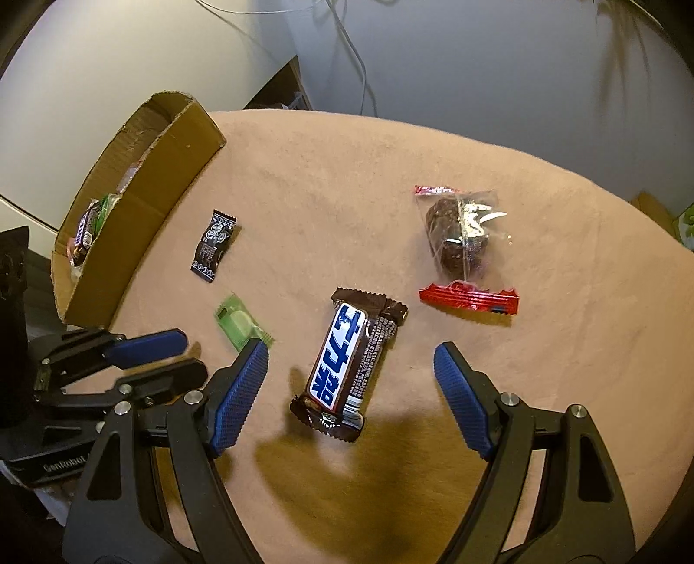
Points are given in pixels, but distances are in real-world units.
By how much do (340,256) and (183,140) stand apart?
0.18m

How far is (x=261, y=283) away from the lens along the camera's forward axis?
0.552ft

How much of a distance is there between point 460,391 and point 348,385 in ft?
0.18

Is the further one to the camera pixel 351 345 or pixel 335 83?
pixel 335 83

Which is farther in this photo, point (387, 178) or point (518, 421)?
point (387, 178)

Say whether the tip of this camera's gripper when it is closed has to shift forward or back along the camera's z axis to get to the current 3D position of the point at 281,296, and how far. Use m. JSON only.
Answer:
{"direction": "forward", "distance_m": 0.034}

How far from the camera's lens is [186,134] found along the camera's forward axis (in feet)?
0.60

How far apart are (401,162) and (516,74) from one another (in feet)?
1.49

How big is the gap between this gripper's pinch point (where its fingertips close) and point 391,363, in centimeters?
2.7

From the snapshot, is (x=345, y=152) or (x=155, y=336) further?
(x=345, y=152)

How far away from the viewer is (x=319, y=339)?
0.493 ft

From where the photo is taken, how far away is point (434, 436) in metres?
0.12

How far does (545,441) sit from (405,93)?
0.67 metres

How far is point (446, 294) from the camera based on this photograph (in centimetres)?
13.1

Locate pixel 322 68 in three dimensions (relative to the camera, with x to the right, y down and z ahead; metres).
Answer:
(-0.065, -0.520, 0.529)

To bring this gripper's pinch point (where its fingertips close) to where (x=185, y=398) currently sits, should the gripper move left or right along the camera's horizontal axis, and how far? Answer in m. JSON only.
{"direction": "left", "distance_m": 0.054}

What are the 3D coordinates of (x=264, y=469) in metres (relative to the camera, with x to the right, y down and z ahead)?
(-0.053, 0.124, 0.130)

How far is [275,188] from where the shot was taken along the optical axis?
190 millimetres

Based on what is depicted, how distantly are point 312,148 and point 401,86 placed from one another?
484 mm

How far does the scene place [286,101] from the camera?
0.61m

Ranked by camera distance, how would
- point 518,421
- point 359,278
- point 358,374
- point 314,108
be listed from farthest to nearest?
point 314,108, point 359,278, point 358,374, point 518,421

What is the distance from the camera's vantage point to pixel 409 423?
126mm

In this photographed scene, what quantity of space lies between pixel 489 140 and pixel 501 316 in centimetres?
59.3

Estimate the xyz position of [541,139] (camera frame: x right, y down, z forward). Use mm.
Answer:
(445, -309, 437)

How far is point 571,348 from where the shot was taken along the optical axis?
11.4 centimetres

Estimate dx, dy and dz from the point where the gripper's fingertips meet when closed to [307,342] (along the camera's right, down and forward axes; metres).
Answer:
(-0.025, 0.003, 0.022)

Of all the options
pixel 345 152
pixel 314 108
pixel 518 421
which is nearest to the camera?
pixel 518 421
